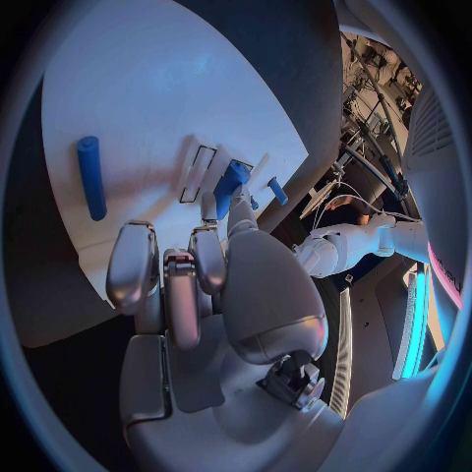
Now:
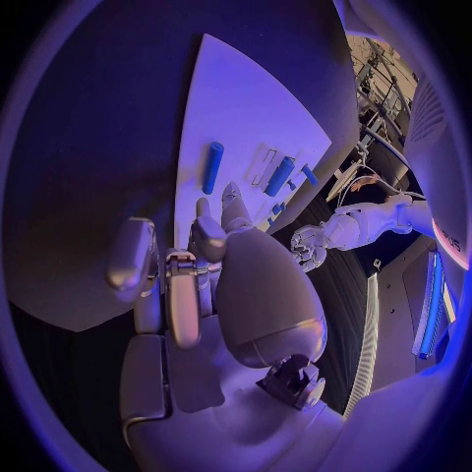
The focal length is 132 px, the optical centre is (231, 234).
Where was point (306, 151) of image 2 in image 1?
[274, 160]
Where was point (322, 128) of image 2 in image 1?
[297, 132]
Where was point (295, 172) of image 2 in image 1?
[258, 186]
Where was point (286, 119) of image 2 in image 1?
[237, 101]
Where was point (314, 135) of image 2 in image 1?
[285, 139]
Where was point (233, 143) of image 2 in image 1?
[132, 135]
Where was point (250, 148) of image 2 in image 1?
[168, 145]
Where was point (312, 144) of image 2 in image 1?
[282, 151]
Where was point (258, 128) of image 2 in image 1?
[178, 109]
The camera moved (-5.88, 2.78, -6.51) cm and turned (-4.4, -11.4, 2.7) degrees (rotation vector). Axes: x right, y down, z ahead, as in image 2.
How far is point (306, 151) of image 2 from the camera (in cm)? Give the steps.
Same point in image 1: (274, 160)
Lens distortion: too large to triangulate
Depth ≈ 24.2 cm
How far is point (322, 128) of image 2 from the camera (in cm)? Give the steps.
Same point in image 1: (297, 132)
Lens distortion: too large to triangulate
Depth ≈ 20.9 cm
